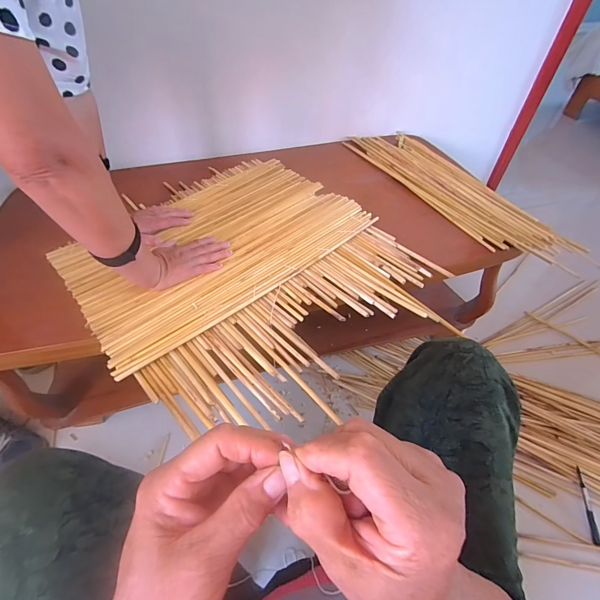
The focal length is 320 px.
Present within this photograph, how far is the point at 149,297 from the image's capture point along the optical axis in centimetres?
55.4

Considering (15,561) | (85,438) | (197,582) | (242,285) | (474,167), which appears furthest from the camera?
(474,167)

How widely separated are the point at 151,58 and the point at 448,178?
0.747 meters

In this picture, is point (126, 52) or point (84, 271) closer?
point (84, 271)

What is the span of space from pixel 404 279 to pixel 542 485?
58.6 centimetres

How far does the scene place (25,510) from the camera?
287 millimetres

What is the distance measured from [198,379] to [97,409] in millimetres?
432

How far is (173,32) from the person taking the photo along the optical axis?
0.711 m

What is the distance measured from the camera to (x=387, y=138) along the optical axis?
0.990 metres

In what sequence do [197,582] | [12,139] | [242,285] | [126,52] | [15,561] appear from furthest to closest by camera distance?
[126,52], [242,285], [12,139], [15,561], [197,582]

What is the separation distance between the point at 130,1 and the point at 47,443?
996 mm

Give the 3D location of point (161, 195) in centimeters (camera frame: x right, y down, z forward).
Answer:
(-35.0, -26.5, 80.6)

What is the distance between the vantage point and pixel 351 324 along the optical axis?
2.865 ft

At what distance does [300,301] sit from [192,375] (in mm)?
212

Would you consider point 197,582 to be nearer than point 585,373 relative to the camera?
Yes

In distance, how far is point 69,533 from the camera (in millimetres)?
297

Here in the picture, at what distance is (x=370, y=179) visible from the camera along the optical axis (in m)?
0.834

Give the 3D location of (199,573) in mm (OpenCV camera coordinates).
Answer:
(-49, 133, 156)

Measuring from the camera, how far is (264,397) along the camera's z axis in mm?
433

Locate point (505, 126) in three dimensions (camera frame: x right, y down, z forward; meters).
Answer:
(0.702, -0.596, 1.102)

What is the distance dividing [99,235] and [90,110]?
270 millimetres

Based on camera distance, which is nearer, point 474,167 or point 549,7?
point 549,7

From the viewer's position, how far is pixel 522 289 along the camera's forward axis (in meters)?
1.119
